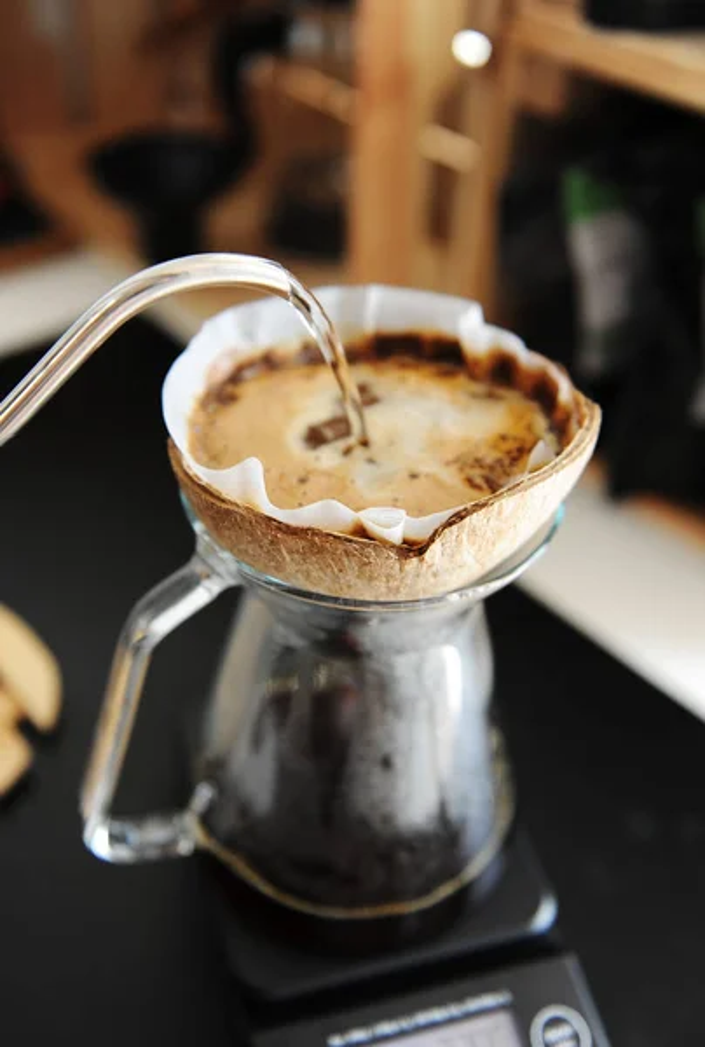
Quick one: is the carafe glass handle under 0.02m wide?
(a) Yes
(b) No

(b)

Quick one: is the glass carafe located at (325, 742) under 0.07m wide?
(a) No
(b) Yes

(a)

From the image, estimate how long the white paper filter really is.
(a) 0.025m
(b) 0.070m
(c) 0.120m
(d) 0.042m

(c)

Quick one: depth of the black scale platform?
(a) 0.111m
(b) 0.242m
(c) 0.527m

(c)

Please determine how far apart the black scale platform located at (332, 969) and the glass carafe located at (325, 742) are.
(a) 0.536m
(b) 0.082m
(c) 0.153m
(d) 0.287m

(b)

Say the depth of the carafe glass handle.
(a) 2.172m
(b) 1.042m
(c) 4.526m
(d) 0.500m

(d)

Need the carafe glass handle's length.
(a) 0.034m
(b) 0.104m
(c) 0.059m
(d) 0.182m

(b)

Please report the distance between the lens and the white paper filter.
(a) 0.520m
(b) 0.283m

(a)

